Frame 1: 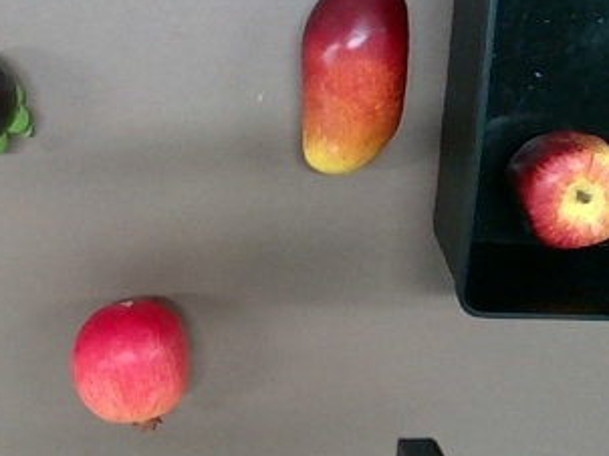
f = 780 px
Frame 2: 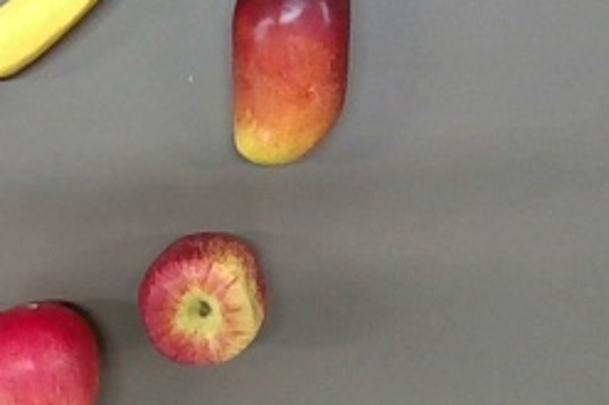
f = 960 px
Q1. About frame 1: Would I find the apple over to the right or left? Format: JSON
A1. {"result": "right"}

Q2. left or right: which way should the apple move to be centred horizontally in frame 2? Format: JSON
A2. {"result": "right"}

